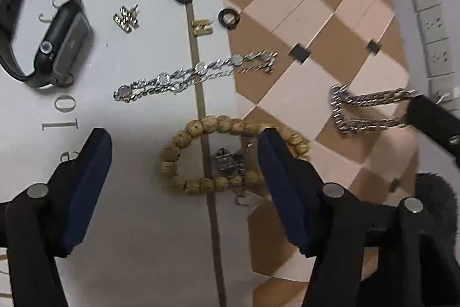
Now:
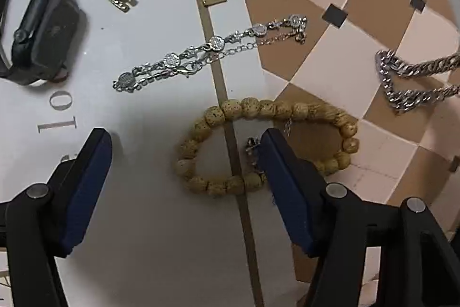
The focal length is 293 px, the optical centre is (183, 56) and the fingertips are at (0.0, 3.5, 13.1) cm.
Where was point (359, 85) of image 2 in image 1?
[313, 112]
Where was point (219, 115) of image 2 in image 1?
[199, 128]
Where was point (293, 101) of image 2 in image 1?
[258, 121]
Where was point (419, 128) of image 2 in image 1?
[363, 152]
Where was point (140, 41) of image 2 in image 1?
[138, 59]
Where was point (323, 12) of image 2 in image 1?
[289, 50]
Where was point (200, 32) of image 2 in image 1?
[188, 57]
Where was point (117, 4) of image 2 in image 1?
[121, 25]
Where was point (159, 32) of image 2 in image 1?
[154, 54]
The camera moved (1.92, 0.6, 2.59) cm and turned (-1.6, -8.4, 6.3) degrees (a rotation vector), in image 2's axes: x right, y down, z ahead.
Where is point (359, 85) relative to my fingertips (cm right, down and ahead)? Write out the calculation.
Match in image 1: (313, 112)
Lens distortion: too large to triangulate
Depth ≈ 14.3 cm
Right of the camera ≈ 9.9 cm
Down from the camera ≈ 1.6 cm
Offset = (right, down, depth) - fingertips = (9.9, 1.6, 14.3) - (0.0, 3.5, 13.1) = (9.9, -1.9, 1.2) cm
Would the fingertips close on that exact spot? no
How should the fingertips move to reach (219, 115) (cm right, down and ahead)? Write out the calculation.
Match in image 1: (199, 128)
Lens distortion: small
Corrected for the turn = (199, 128) rotated by (1.6, 8.4, -6.3) degrees = (250, 116)
Disparity in x = 250 - 219 = 31 px
Pixels from centre = 250 - 183 = 67 px
Depth = (focal length × move right - pixels from centre × move ahead) / disparity = (293 × 1.92 - 67 × 2.59) / 31 = (562.56 - 173.53) / 31 = 389.03 / 31 = 12.5 cm
Right of the camera = (x - centre x) × depth / focal length = (219 - 183) × 12.5 / 293 = 1.5 cm
Down from the camera = (y - centre y) × depth / focal length = (115 - 56) × 12.5 / 293 = 2.5 cm
Offset = (right, down, depth) - fingertips = (1.5, 2.5, 12.5) - (0.0, 3.5, 13.1) = (1.5, -1.0, -0.6) cm
Would the fingertips close on that exact spot? maybe
